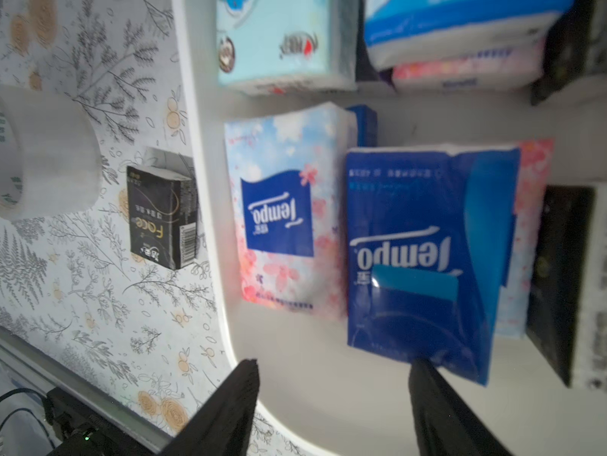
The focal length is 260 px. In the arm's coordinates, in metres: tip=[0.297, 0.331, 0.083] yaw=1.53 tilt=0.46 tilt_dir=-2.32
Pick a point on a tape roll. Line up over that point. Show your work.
Tape roll: pixel (37, 159)
Going straight down, the gripper lands at: (373, 297)
Error right in the picture ≈ -0.243 m
Error up in the picture ≈ 0.080 m
Picture right, in the arm's axes = (cos(yaw), sin(yaw)) = (cos(1.53), sin(1.53)) = (0.041, 0.999)
Picture up, in the arm's axes = (-sin(yaw), cos(yaw)) = (-0.999, 0.041)
Move = error right × picture right + error up × picture up = -0.243 × (0.041, 0.999) + 0.080 × (-0.999, 0.041) = (-0.090, -0.239) m
Target = tip + move = (0.297, 0.331) + (-0.090, -0.239) = (0.207, 0.092) m
Distance to move = √((-0.090)² + (-0.239)²) = 0.255 m
Already lined up (within 0.02 m)? 0.255 ≥ 0.02, so no
